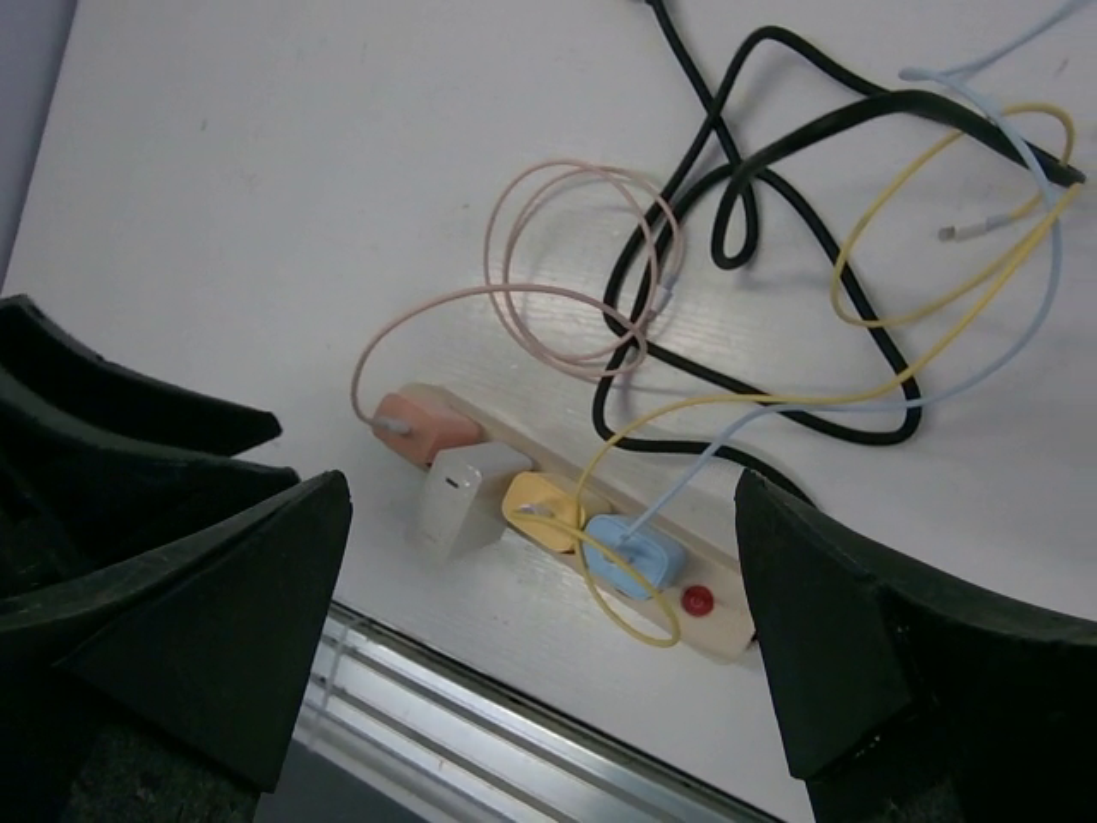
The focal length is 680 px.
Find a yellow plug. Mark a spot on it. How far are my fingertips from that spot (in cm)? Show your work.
Where the fingertips would meet: at (537, 492), depth ≈ 14.9 cm
Yellow plug: at (535, 492), depth ≈ 33.5 cm
Ahead = object depth - fingertip depth = 33.5 - 14.9 = 18.6 cm
Right of the fingertips ≈ -0.8 cm
Down from the fingertips ≈ 2.4 cm
Total distance = sqrt(ahead^2 + right^2 + down^2) = sqrt(18.6^2 + (-0.8)^2 + 2.4^2) = 18.8 cm
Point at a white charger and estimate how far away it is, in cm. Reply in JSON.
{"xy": [458, 518], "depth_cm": 33.4}
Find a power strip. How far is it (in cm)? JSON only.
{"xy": [722, 635], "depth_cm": 33.8}
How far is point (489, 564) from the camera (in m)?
0.422
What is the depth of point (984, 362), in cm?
33.0
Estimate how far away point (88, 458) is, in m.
0.236
